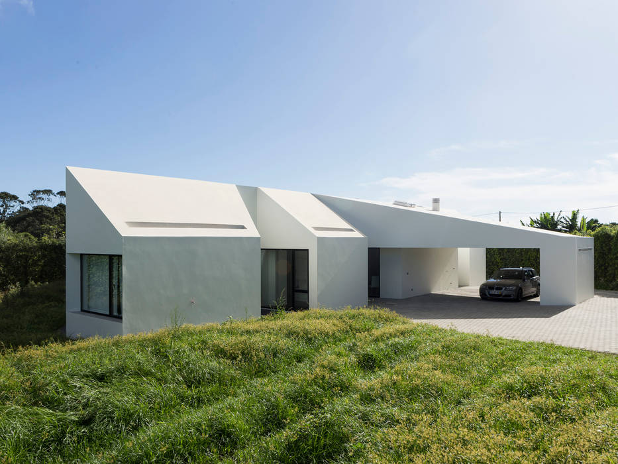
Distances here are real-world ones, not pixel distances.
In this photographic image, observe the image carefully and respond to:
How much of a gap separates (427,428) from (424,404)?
2.17 feet

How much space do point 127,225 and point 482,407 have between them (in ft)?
30.7

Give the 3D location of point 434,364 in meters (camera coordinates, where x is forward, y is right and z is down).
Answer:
(6.09, 1.90, 2.00)

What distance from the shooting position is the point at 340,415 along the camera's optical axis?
4727 millimetres

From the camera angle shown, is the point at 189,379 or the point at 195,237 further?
the point at 195,237

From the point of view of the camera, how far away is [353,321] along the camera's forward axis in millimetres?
8969

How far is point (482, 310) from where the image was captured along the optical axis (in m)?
14.8

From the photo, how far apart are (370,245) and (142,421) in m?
13.4

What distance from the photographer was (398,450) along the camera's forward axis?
12.9ft

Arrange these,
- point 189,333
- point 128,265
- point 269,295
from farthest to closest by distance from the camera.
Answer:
point 269,295 > point 128,265 > point 189,333

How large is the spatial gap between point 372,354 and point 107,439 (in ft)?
13.0

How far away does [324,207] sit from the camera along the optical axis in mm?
17844

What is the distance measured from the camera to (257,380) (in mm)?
5996

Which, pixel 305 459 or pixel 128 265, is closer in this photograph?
pixel 305 459

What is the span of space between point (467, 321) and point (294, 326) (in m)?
6.81

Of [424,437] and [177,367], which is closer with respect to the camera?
[424,437]

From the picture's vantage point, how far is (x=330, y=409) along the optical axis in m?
4.88

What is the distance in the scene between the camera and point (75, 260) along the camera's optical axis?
1240cm

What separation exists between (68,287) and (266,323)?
24.3ft

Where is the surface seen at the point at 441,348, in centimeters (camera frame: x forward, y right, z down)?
(695, 228, 201)

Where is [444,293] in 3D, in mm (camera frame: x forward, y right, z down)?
(19844, 6636, 3041)

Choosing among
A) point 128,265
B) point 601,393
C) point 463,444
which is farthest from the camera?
point 128,265

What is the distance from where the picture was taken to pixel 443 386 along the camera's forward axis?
5.25 meters
